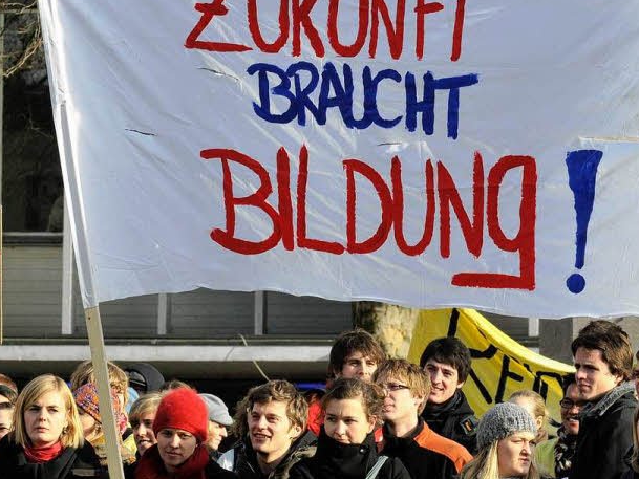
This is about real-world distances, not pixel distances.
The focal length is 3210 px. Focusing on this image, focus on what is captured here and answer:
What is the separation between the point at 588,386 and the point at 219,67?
9.54 feet

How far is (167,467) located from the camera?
11527mm

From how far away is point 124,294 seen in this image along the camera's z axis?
10.2m

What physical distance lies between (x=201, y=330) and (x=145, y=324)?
0.48 meters

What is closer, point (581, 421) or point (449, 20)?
point (449, 20)

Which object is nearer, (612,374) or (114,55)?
(114,55)

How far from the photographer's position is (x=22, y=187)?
2779 cm

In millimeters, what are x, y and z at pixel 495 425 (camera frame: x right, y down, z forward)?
(657, 693, 11993)

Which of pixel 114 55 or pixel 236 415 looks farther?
pixel 236 415

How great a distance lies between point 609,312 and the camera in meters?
9.97

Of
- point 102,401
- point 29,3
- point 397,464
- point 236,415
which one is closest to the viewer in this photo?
point 102,401

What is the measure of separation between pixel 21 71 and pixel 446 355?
13874 mm

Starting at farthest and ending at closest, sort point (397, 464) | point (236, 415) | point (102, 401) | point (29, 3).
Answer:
point (29, 3) → point (236, 415) → point (397, 464) → point (102, 401)

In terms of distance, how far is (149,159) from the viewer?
10.4 meters

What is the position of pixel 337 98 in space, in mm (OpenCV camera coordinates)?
(58, -461, 10452)

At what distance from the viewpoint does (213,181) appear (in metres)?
10.4

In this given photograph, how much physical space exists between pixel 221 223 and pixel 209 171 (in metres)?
0.19

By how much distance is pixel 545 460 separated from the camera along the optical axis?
45.6 ft

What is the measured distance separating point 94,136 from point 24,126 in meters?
17.5

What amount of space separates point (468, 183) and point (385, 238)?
32 centimetres

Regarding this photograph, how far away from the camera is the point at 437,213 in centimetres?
1032

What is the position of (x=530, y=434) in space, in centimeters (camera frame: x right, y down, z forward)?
(79, 73, 1198)

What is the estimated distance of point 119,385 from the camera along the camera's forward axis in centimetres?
1349
